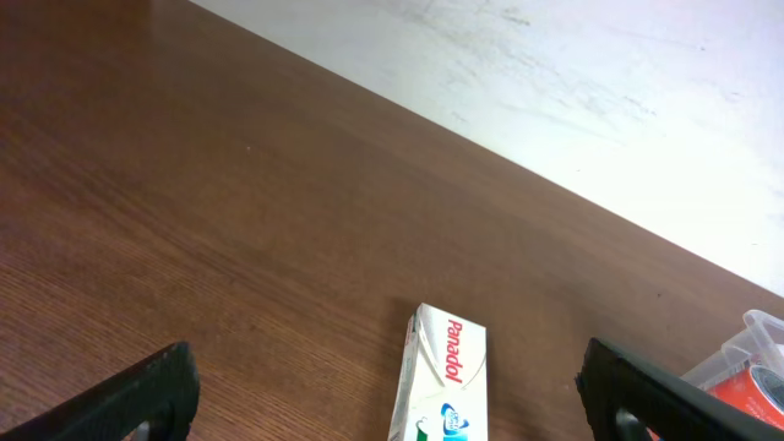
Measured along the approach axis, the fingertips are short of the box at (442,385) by 10 cm.
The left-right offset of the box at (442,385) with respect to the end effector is 3 cm right.
